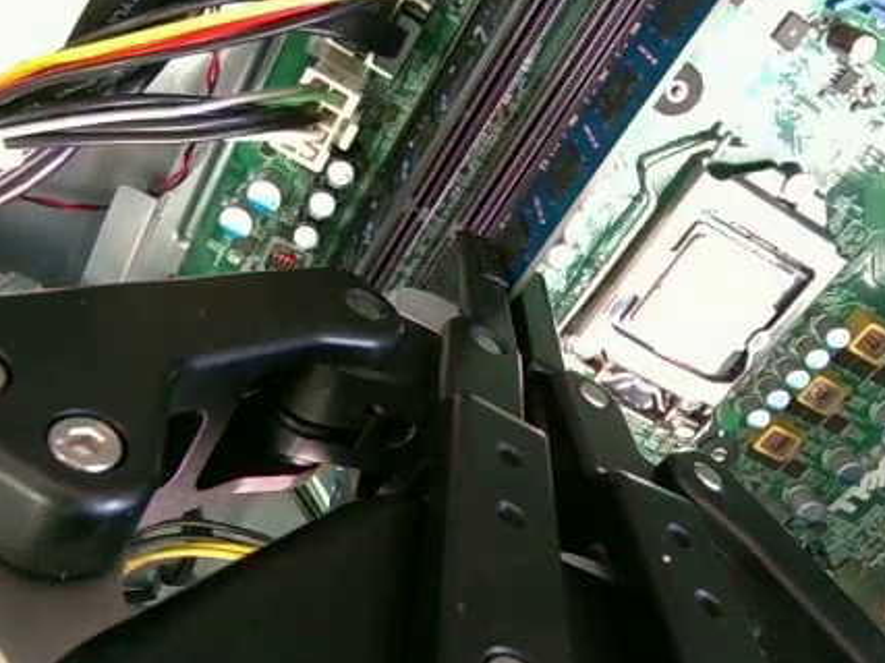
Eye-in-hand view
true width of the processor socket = 5.5 cm
